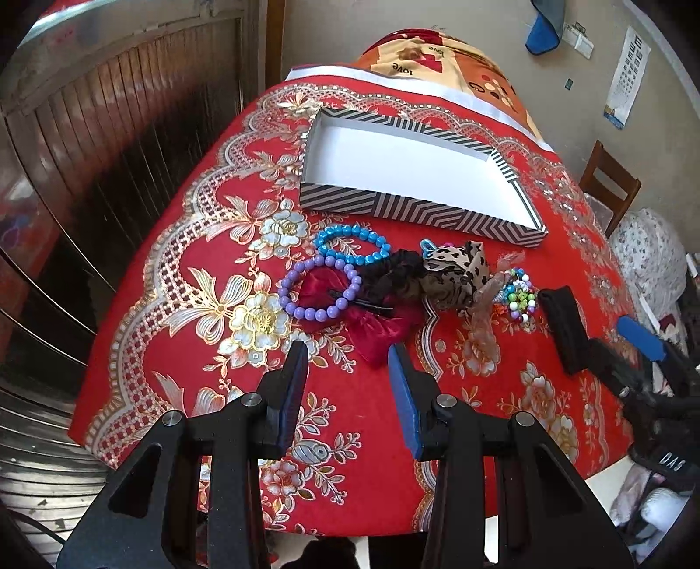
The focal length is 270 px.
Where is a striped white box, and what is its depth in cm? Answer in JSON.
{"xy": [385, 166], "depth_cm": 35.3}
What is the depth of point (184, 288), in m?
0.218
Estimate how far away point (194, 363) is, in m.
0.186
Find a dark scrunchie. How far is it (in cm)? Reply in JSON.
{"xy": [394, 277], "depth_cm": 21.2}
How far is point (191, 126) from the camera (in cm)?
42.5
